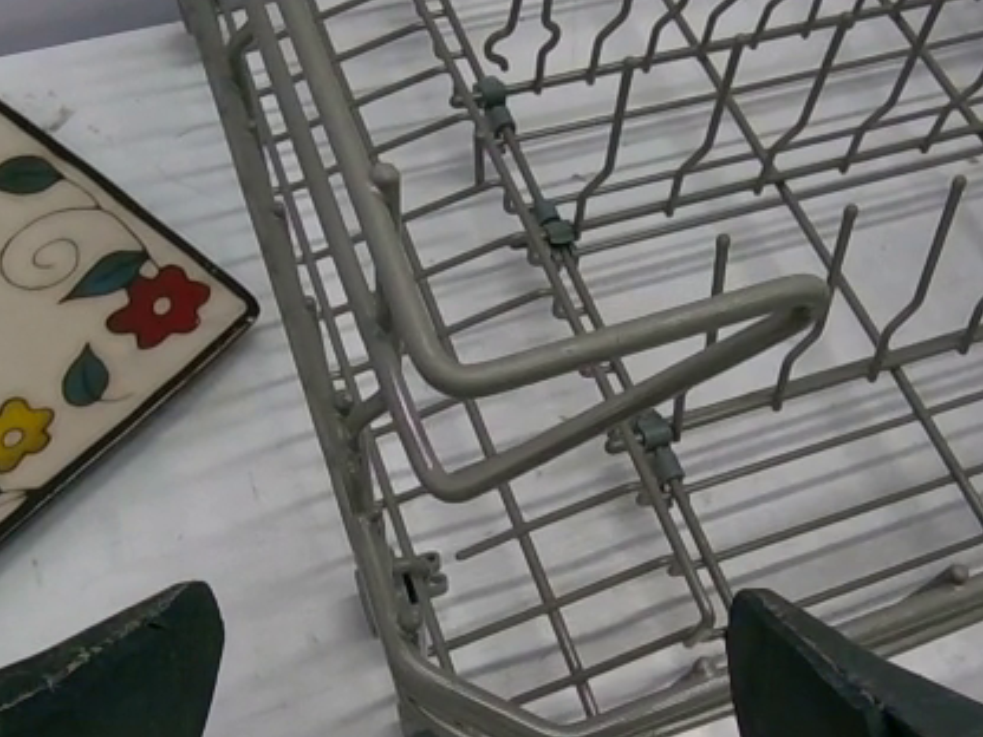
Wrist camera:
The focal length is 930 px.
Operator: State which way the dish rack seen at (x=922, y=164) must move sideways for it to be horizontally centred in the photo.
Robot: left
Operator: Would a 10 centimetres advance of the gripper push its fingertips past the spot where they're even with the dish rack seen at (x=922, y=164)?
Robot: no
